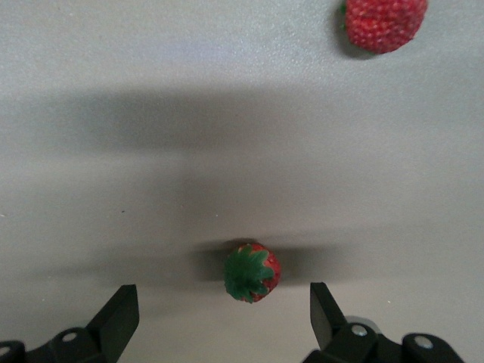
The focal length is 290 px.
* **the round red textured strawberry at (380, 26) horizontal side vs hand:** Right
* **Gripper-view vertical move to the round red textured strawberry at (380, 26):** Up
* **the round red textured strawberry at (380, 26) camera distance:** 11 cm
